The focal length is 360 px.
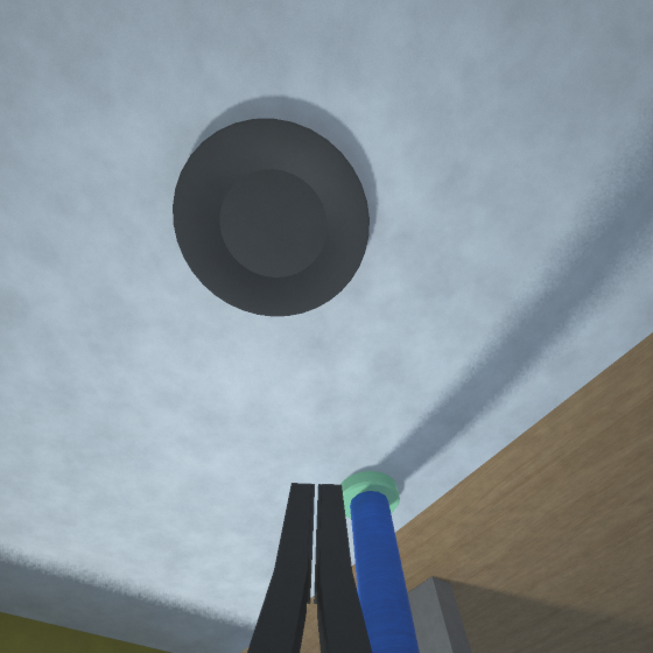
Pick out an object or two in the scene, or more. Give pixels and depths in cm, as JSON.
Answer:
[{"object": "plate", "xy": [271, 217], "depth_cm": 34.0}]

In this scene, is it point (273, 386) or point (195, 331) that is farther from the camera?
point (273, 386)

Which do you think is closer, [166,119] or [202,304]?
[166,119]

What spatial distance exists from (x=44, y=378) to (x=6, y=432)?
11.2cm

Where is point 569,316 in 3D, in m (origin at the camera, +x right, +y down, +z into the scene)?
(0.275, -0.011, 0.409)

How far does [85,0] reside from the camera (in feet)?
0.868

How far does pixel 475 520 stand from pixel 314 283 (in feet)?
5.558

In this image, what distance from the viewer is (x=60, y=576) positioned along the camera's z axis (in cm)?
61.3

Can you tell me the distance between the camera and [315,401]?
45.3 centimetres

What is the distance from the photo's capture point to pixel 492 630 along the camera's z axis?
2139 mm

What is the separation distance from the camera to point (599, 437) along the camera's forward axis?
55.06 inches

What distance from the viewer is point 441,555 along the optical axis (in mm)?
1742

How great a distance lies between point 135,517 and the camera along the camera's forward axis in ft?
1.792

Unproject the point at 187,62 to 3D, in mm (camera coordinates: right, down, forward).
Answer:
(-110, -208, 284)

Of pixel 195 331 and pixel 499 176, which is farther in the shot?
pixel 195 331

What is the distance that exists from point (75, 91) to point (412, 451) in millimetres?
530

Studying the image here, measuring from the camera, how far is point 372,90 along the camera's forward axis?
0.978 feet

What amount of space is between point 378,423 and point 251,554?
0.344 metres
